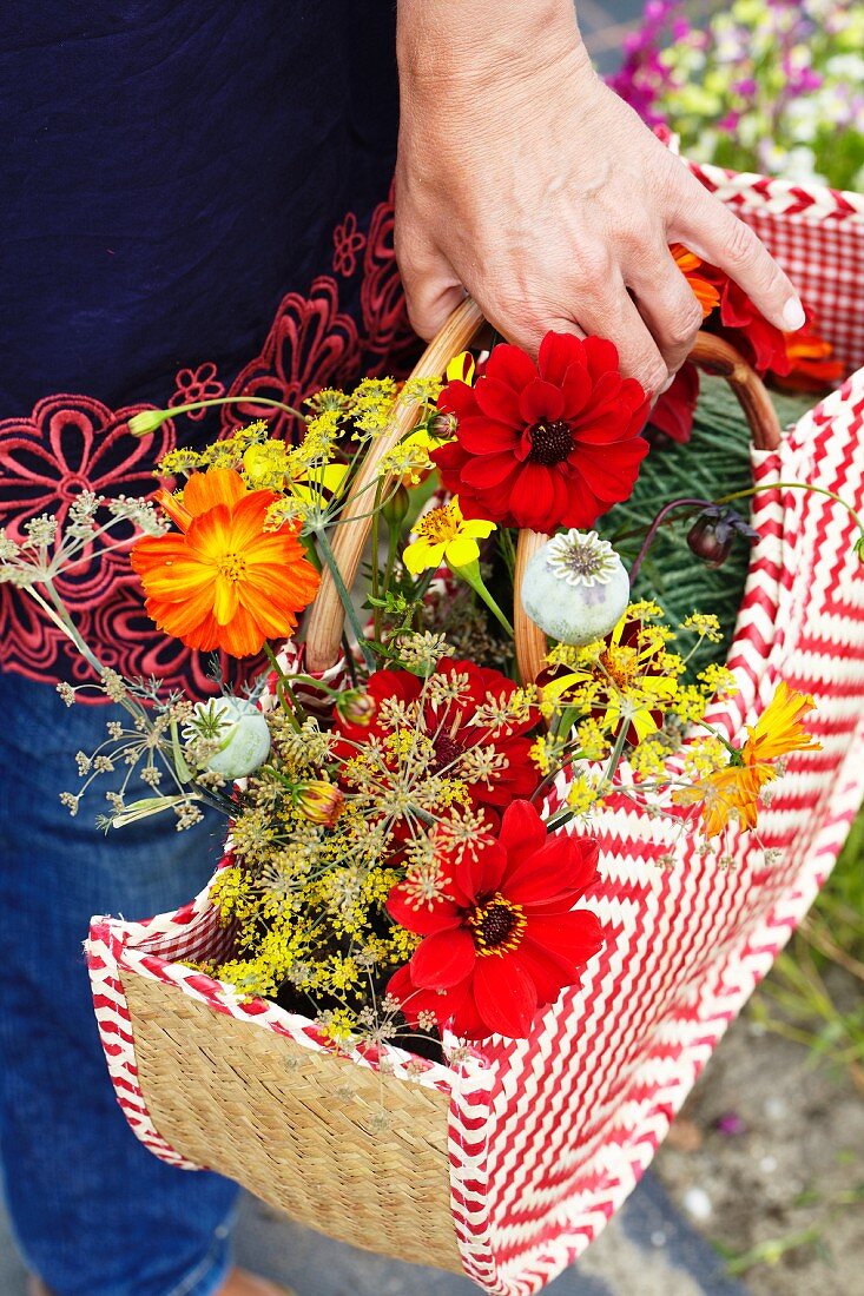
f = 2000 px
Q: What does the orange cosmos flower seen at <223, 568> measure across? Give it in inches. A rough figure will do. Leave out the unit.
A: 2
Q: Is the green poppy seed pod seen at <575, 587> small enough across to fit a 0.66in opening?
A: no
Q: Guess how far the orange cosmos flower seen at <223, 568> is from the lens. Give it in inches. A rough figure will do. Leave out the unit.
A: 26
